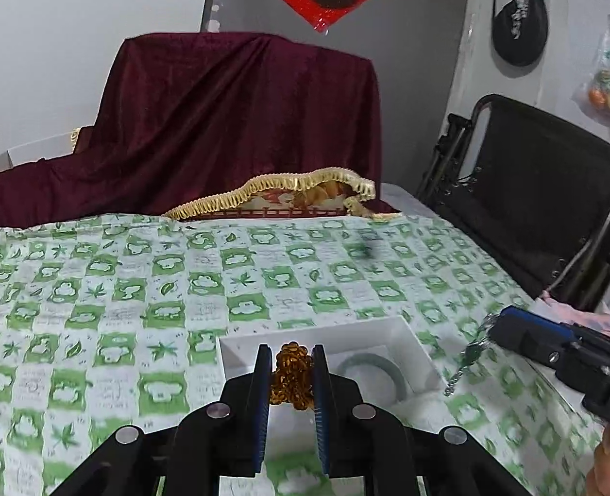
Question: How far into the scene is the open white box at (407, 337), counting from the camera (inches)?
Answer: approximately 10.8 inches

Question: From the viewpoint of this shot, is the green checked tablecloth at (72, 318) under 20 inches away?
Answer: yes

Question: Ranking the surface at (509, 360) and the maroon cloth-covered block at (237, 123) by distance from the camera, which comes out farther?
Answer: the maroon cloth-covered block at (237, 123)

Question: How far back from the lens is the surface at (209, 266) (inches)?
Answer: approximately 14.4 inches

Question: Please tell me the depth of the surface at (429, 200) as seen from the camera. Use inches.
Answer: approximately 33.4 inches

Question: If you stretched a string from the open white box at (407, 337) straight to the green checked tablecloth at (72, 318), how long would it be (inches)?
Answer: approximately 14.0 inches

